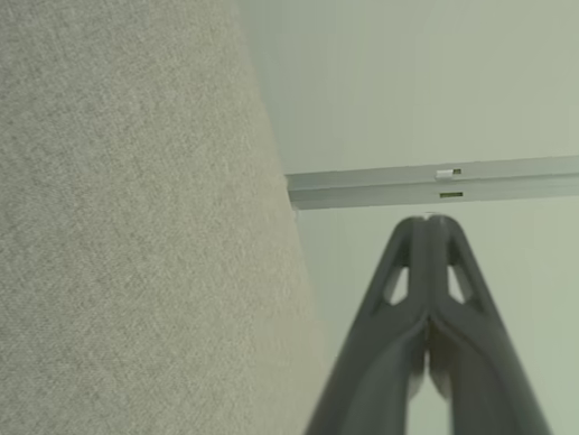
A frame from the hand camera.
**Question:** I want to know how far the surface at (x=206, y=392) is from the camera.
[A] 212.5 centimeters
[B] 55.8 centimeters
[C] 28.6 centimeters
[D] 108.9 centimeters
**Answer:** [C]

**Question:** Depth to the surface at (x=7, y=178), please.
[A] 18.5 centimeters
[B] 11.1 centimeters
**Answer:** [A]

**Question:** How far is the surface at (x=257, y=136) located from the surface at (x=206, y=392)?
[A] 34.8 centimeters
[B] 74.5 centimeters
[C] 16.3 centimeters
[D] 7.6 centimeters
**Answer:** [C]

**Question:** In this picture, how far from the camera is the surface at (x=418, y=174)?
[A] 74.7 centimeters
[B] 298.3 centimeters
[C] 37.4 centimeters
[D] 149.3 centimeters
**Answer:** [A]

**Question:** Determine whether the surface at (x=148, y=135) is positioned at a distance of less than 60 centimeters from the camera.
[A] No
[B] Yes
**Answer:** [B]

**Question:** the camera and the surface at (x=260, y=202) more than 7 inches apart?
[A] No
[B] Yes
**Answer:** [B]

